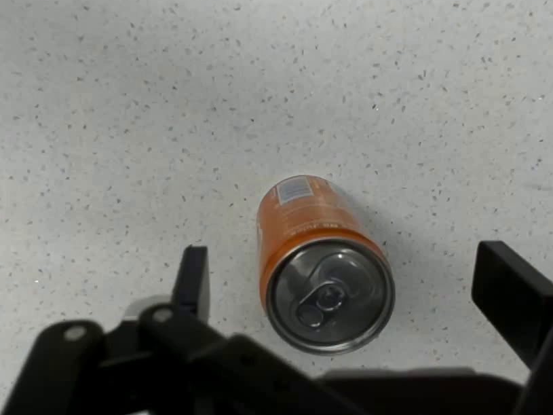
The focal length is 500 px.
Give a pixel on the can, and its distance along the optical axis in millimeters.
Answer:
(329,294), 209 millimeters

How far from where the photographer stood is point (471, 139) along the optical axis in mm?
298

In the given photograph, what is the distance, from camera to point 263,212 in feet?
0.875

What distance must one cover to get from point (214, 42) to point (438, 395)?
0.230 metres

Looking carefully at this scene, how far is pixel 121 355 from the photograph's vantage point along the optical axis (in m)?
0.110

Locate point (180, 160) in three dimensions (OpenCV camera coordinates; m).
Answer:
(-0.057, -0.028, 0.291)

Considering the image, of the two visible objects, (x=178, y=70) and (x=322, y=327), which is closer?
(x=322, y=327)

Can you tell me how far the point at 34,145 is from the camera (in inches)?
11.16

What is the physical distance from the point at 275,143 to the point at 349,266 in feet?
0.357

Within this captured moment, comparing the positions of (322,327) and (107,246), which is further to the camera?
(107,246)

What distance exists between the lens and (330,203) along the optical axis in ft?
0.803

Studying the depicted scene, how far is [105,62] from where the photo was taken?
0.274 meters

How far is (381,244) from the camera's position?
0.313 m

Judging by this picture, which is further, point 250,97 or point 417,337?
point 417,337

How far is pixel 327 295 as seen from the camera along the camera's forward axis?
20.9 cm

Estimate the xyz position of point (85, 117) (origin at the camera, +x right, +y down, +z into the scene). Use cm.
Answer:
(-11.0, -5.2, 28.1)

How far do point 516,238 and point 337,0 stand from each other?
0.180 metres

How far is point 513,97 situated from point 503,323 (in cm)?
18.8
